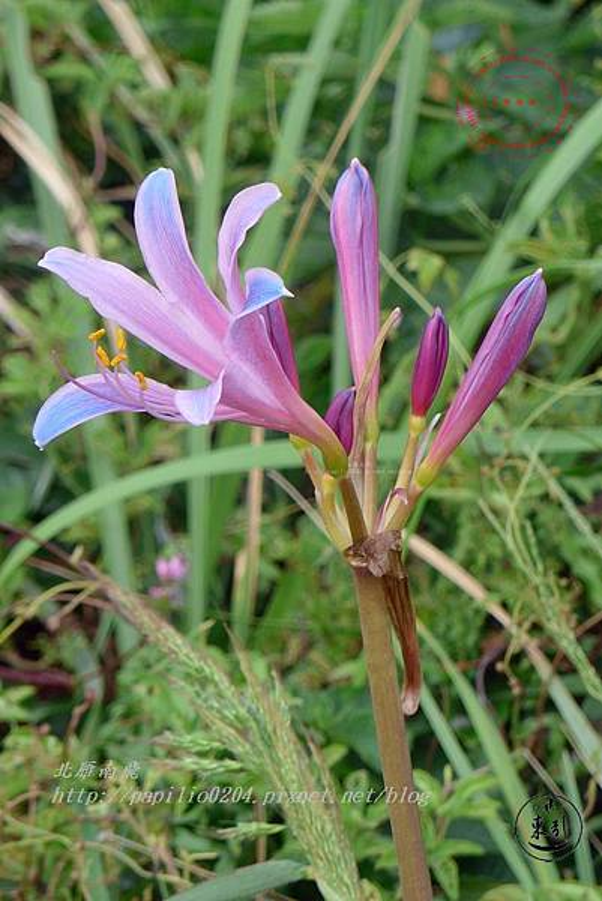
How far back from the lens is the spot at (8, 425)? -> Maybe 102.8 cm.
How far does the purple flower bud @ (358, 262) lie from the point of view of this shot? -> 51.0 cm.
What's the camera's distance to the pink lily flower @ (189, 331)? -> Looks like 48.3 cm.
